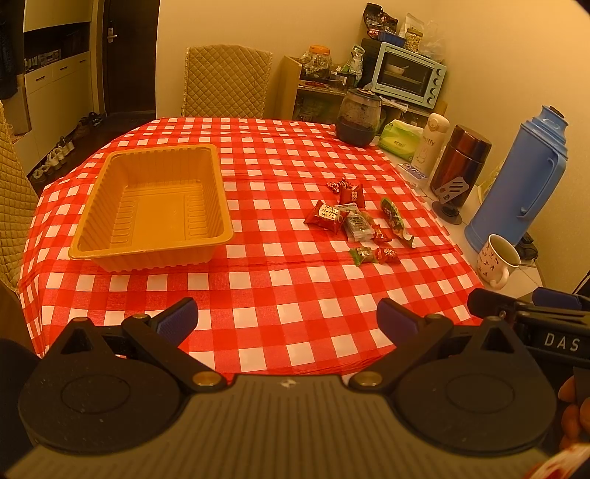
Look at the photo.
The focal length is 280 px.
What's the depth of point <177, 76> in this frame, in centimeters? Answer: 132.3
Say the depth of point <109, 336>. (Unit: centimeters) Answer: 7.8
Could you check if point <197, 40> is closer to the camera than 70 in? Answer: Yes
